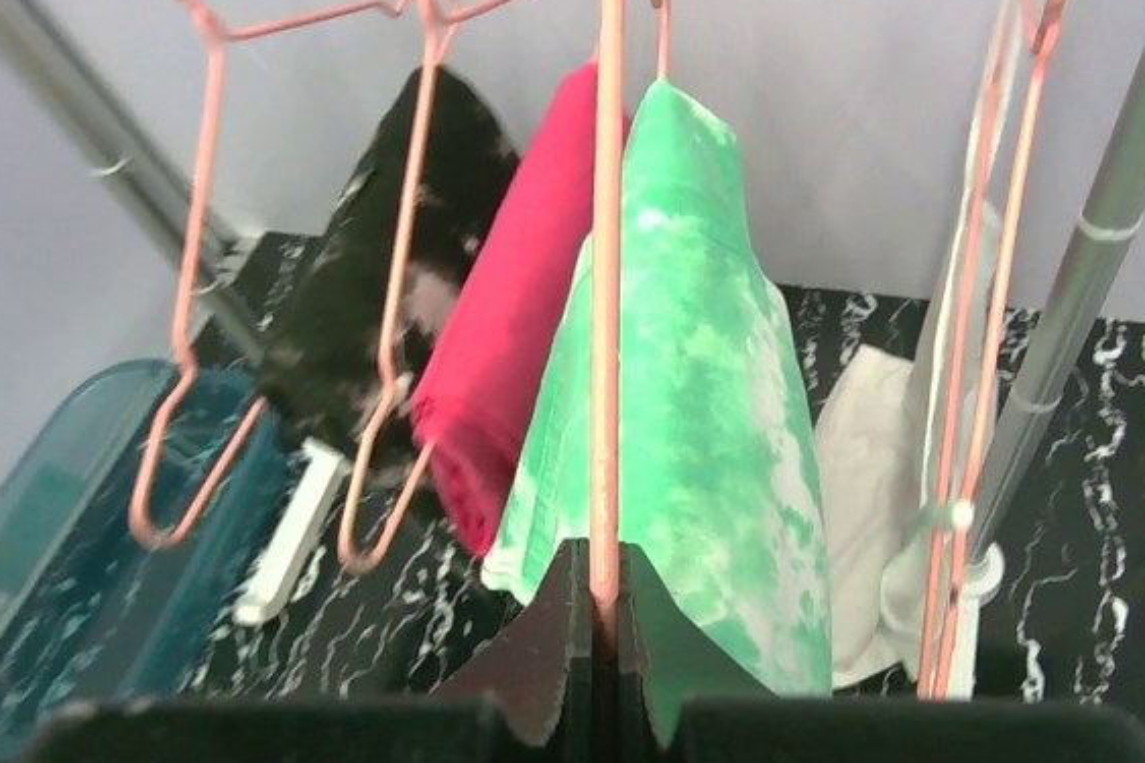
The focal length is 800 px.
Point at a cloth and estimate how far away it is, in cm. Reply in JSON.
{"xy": [472, 403], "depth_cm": 37.9}
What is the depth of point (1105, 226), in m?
0.300
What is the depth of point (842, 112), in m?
0.617
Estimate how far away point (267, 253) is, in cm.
97.2
